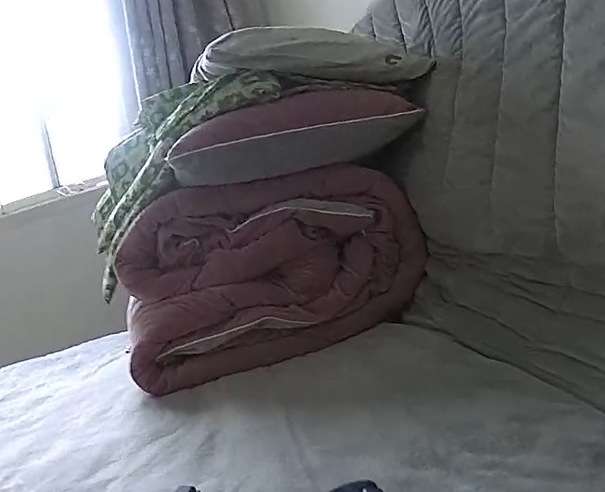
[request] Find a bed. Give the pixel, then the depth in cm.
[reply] 111,435, 75.0 centimeters
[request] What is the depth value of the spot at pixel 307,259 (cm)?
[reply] 97.7
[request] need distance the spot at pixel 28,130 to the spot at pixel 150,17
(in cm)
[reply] 76.2
